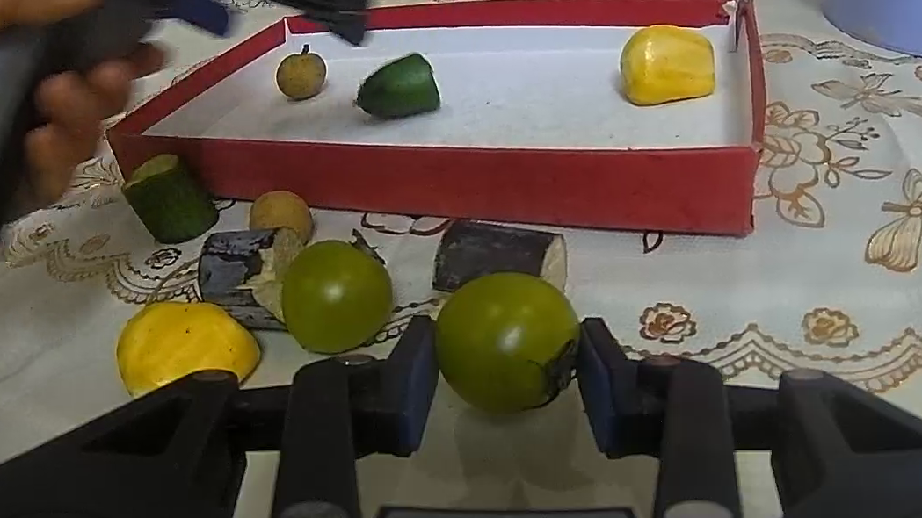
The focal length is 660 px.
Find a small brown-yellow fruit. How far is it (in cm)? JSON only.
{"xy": [302, 75], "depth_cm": 38.0}
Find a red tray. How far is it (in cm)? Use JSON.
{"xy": [439, 177], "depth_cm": 24.8}
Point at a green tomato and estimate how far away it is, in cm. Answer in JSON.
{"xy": [506, 356], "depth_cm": 12.7}
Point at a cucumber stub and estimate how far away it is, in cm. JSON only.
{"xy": [170, 197], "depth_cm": 26.6}
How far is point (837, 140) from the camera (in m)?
0.28
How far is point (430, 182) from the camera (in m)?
0.25
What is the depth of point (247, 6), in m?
0.66
